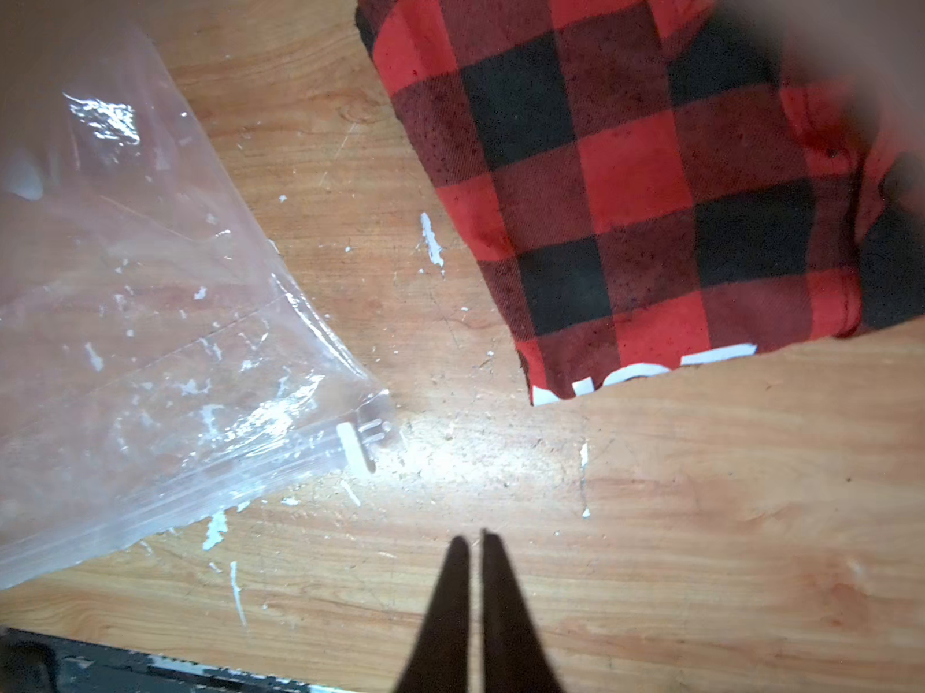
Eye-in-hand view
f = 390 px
> am I lined up on the plaid shirt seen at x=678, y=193 to within 50 mm
(yes/no)
No
> how far forward must the claw go to be level with the plaid shirt
Answer in a sentence.
The forward distance from the fingertips along the gripper's pointing direction to the plaid shirt is 106 mm.
